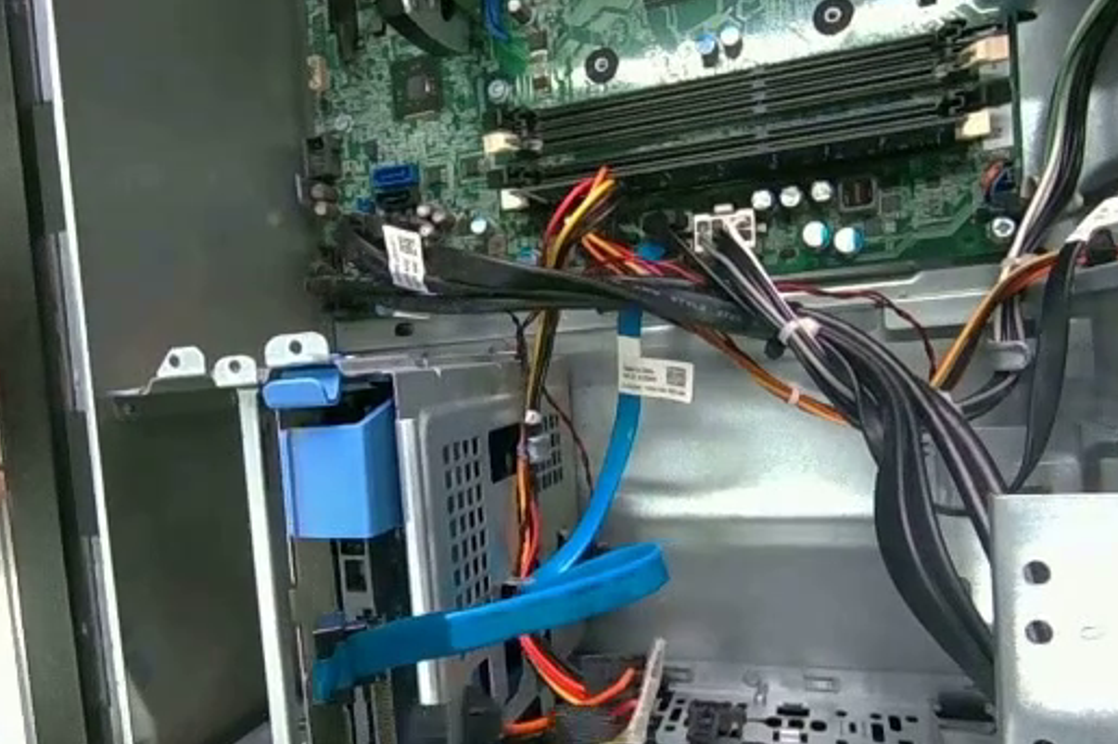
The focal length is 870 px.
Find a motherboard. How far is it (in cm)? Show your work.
Position in the image: (517, 35)
Edge pixels: (309, 79), (1012, 79)
Span in pixels = 1012 - 309 = 703 px
Physical span ≈ 24.1 cm
Depth = focal length × physical span / span in pixels = 870 × 24.1 / 703 = 29.8 cm
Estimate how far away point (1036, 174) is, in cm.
25.6
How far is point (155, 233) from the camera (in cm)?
24.8
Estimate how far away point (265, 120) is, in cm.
31.8
